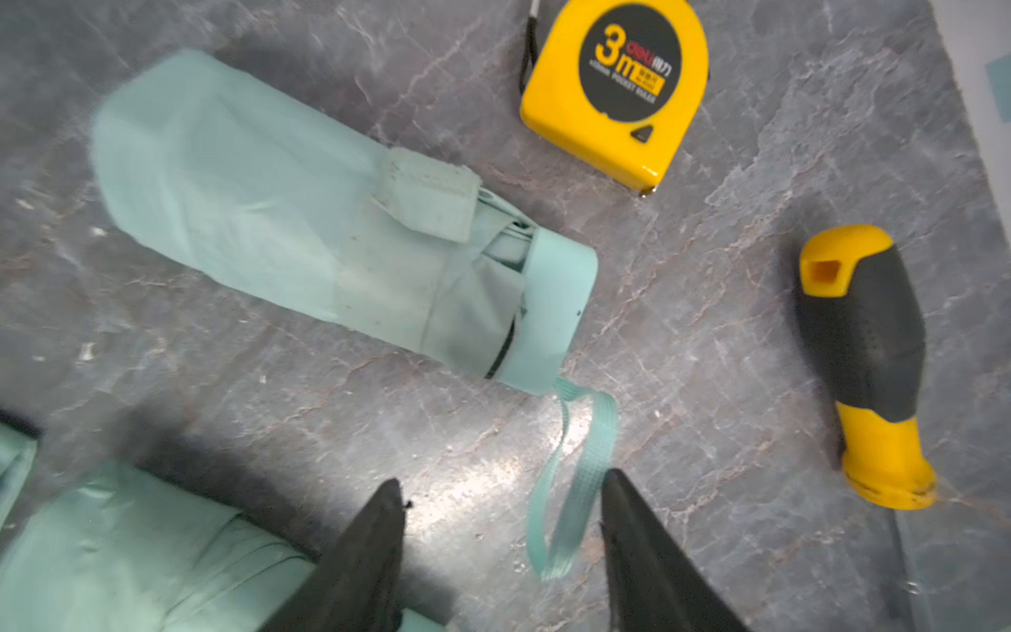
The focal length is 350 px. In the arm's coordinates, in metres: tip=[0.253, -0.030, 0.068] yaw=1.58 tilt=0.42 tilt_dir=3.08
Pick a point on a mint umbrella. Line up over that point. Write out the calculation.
Mint umbrella: pixel (327, 219)
Spot straight below the gripper: (495, 422)
Gap right in the picture ≈ -0.054 m
Gap up in the picture ≈ 0.075 m
Picture right, in the arm's axes = (cos(yaw), sin(yaw)) = (cos(1.58), sin(1.58)) = (-0.009, 1.000)
Picture up, in the arm's axes = (-sin(yaw), cos(yaw)) = (-1.000, -0.009)
Move = gap right × picture right + gap up × picture up = -0.054 × (-0.009, 1.000) + 0.075 × (-1.000, -0.009) = (-0.075, -0.055) m
New position = tip + move = (0.253, -0.030) + (-0.075, -0.055) = (0.178, -0.085) m
Length of the move = √((-0.075)² + (-0.055)²) = 0.093 m
Lined up before the move (within 0.02 m)? 0.093 ≥ 0.02, so no
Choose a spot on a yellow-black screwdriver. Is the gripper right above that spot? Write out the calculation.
Yellow-black screwdriver: pixel (864, 354)
Spot straight below the gripper: (495, 422)
Gap right in the picture ≈ 0.134 m
Gap up in the picture ≈ 0.034 m
Picture right, in the arm's axes = (cos(yaw), sin(yaw)) = (cos(1.58), sin(1.58)) = (-0.009, 1.000)
Picture up, in the arm's axes = (-sin(yaw), cos(yaw)) = (-1.000, -0.009)
Move = gap right × picture right + gap up × picture up = 0.134 × (-0.009, 1.000) + 0.034 × (-1.000, -0.009) = (-0.035, 0.134) m
New position = tip + move = (0.253, -0.030) + (-0.035, 0.134) = (0.218, 0.104) m
Length of the move = √((-0.035)² + 0.134²) = 0.138 m
Lined up (within 0.02 m)? 0.138 ≥ 0.02, so no
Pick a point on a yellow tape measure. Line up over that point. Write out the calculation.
Yellow tape measure: pixel (613, 93)
Spot straight below the gripper: (495, 422)
Gap right in the picture ≈ 0.039 m
Gap up in the picture ≈ 0.119 m
Picture right, in the arm's axes = (cos(yaw), sin(yaw)) = (cos(1.58), sin(1.58)) = (-0.009, 1.000)
Picture up, in the arm's axes = (-sin(yaw), cos(yaw)) = (-1.000, -0.009)
Move = gap right × picture right + gap up × picture up = 0.039 × (-0.009, 1.000) + 0.119 × (-1.000, -0.009) = (-0.119, 0.038) m
New position = tip + move = (0.253, -0.030) + (-0.119, 0.038) = (0.134, 0.008) m
Length of the move = √((-0.119)² + 0.038²) = 0.125 m
Lined up before the move (within 0.02 m)? 0.125 ≥ 0.02, so no
